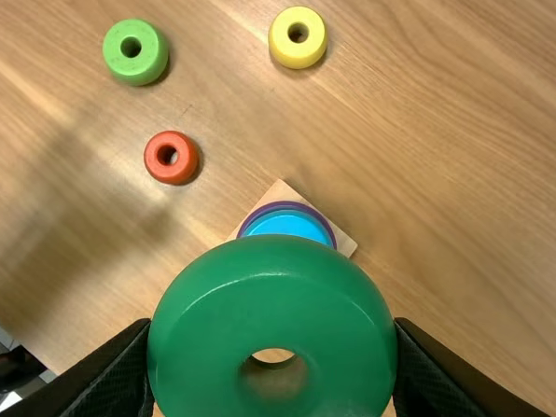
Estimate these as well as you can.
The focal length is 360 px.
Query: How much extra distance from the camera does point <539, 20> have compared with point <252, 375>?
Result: Around 21.9 centimetres.
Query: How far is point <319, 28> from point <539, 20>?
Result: Around 18.9 centimetres.
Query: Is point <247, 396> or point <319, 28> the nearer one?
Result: Point <247, 396>.
